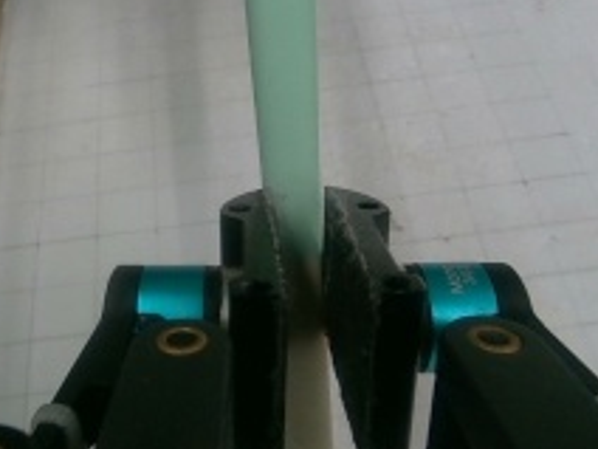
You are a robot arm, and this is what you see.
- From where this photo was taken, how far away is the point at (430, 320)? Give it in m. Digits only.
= 0.079
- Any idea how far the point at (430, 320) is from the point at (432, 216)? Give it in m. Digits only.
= 0.163
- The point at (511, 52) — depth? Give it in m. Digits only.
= 0.279
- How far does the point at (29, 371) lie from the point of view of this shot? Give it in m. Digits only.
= 0.206
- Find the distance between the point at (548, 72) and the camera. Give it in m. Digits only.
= 0.273
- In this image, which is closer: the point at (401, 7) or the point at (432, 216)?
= point at (432, 216)
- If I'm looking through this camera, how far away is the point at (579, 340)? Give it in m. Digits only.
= 0.214
